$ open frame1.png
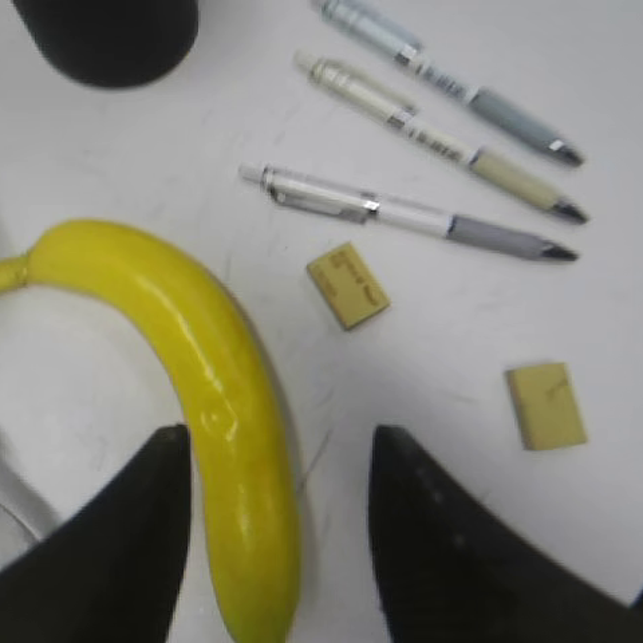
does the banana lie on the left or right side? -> left
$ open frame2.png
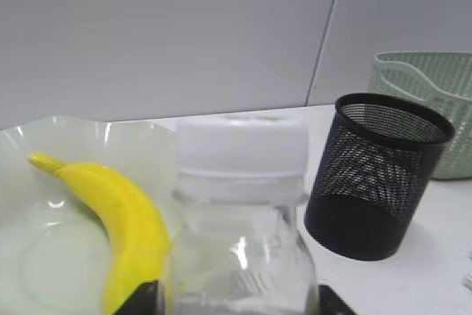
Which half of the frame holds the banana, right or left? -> left
